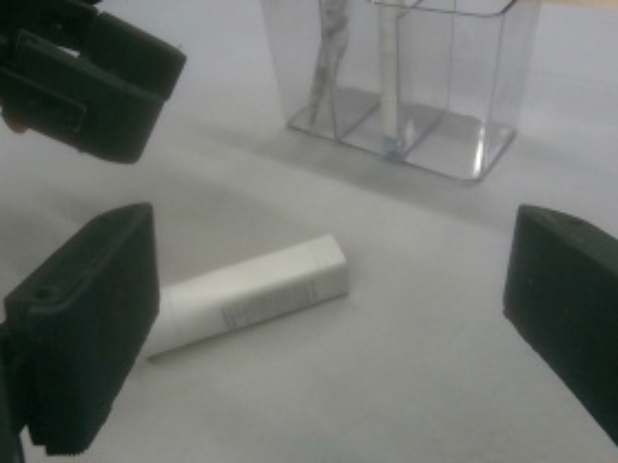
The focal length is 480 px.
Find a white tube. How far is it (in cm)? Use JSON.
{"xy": [262, 289], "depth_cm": 18.6}
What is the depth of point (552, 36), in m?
0.344
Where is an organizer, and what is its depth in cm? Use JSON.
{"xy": [459, 18], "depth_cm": 19.1}
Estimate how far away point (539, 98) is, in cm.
28.9
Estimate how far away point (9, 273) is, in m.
0.245
